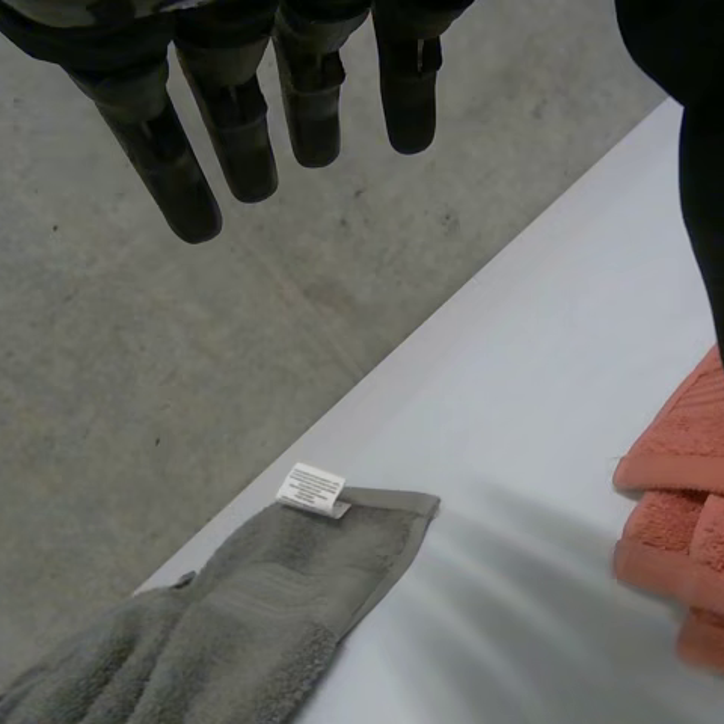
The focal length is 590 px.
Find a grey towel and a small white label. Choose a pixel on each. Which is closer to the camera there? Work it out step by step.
Grey towel: at (228, 647), depth ~ 30.2 cm
Small white label: at (311, 489), depth ~ 35.8 cm
Depths: 30.2 < 35.8
Answer: grey towel
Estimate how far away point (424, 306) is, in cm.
73.0
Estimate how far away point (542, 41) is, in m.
0.780
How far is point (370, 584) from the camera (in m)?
0.314
